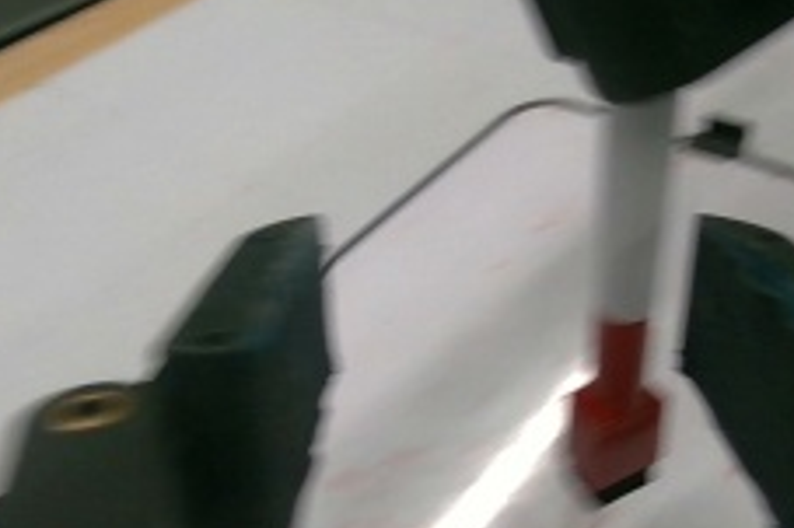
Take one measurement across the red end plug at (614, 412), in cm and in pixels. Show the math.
Real size ≈ 1.5 cm
Edge pixels: (575, 412), (659, 412)
Apparent size = 659 − 575 = 84 px
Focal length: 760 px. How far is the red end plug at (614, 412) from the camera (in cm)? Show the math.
Depth = focal length × real size ÷ apparent size = 760 × 1.5 ÷ 84 = 13.6 cm
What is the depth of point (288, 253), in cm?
9.8
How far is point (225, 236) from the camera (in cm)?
25.6
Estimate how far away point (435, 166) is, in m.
0.272
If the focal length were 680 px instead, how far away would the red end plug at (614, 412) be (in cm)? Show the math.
Depth = focal length × real size ÷ apparent size = 680 × 1.5 ÷ 84 = 12.1 cm
